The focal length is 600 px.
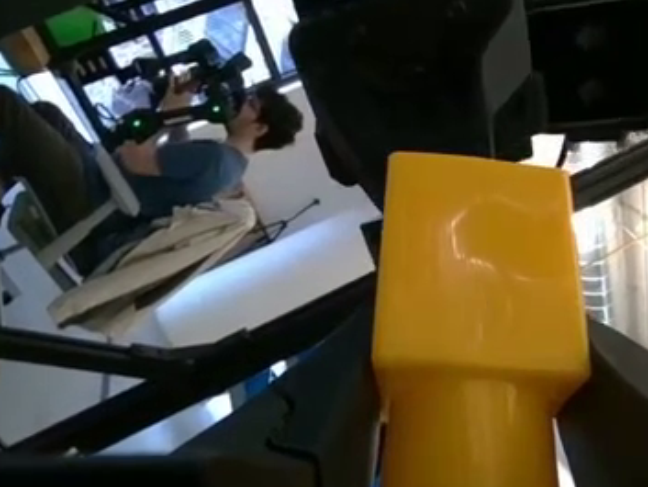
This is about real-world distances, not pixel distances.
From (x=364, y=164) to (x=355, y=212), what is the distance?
16.434ft

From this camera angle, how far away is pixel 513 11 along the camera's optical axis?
14.0 cm

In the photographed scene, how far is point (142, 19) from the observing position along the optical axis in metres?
1.779

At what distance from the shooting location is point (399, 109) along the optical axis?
0.143 meters

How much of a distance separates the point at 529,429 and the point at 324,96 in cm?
9.8

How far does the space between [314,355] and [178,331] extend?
14.186 feet

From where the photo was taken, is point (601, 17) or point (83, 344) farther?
point (83, 344)

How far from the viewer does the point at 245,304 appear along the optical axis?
4359 millimetres

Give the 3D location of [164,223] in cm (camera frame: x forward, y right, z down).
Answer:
(233.1, -58.3, -7.6)

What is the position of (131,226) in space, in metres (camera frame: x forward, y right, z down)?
(2.308, -0.693, -0.062)

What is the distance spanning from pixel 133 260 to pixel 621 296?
9.179ft

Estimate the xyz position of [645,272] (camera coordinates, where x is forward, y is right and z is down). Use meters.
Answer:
(3.280, 1.897, 0.177)

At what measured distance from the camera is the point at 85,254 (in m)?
2.284

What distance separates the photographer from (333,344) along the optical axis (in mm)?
90

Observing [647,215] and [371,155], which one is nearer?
[371,155]

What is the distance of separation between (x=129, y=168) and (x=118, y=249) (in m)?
0.346

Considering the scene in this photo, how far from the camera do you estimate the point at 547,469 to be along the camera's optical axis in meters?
0.079

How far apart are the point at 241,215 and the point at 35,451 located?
5.793 feet

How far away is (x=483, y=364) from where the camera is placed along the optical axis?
80mm

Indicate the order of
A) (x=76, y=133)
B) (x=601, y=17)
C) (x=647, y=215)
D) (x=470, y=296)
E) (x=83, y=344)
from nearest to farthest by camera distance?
(x=470, y=296), (x=601, y=17), (x=83, y=344), (x=76, y=133), (x=647, y=215)

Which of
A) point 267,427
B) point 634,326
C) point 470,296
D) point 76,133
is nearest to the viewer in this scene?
point 267,427

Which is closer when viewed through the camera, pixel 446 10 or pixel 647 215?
pixel 446 10

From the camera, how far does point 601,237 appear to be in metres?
3.322
